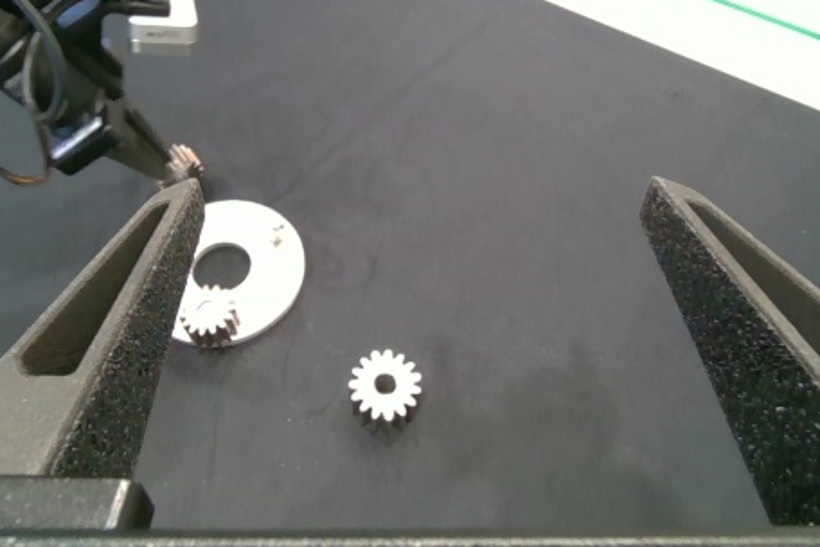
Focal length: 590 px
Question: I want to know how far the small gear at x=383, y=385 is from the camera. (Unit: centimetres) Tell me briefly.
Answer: Its depth is about 42.5 centimeters.

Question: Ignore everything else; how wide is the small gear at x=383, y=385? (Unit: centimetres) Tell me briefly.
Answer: Best guess: 5.0 centimeters.

